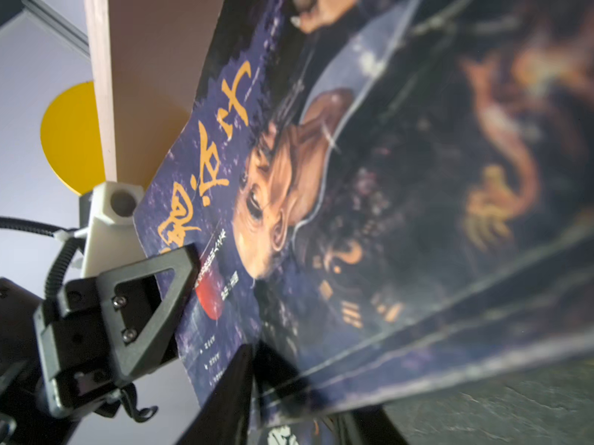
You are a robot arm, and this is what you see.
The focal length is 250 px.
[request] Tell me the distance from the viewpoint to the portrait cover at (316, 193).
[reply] 0.071 m.
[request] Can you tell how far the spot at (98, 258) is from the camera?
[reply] 0.186 m.
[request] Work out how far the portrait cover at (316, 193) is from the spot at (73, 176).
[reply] 0.375 m.
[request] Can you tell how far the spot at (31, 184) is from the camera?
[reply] 0.596 m.
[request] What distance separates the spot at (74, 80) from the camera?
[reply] 0.662 m.
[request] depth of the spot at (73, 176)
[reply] 0.306 m.
